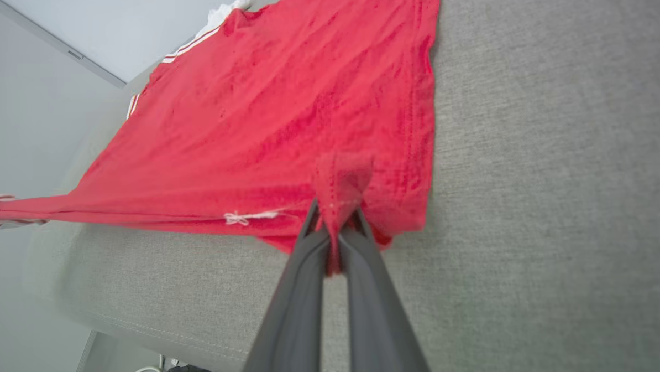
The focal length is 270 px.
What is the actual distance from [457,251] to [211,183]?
0.575 feet

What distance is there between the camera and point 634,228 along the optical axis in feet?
0.337

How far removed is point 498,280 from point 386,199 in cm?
6.2

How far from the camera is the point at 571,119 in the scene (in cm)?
12.2

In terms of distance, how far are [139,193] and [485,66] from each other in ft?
0.973

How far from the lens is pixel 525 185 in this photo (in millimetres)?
124

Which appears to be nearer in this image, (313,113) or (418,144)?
(418,144)

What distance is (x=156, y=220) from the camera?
231mm

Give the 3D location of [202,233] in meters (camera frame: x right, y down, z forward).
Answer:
(-0.101, 0.038, 0.215)

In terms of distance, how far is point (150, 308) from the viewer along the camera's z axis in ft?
0.729

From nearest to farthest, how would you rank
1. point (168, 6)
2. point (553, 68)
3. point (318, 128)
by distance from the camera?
1. point (553, 68)
2. point (318, 128)
3. point (168, 6)

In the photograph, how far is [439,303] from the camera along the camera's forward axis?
0.408 feet

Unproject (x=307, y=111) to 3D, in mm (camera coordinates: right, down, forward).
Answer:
(-16, -53, 193)

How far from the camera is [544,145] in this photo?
0.124 m

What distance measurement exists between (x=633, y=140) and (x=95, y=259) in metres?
0.448

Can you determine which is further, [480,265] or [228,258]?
[228,258]

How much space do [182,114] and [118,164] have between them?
11.4 centimetres

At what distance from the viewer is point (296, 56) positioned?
23.0cm

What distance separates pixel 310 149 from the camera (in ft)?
0.600

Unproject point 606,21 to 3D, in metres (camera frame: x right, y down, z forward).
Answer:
(0.142, -0.084, 0.128)

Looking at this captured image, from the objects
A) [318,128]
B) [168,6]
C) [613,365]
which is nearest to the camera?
[613,365]

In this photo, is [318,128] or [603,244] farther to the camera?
[318,128]
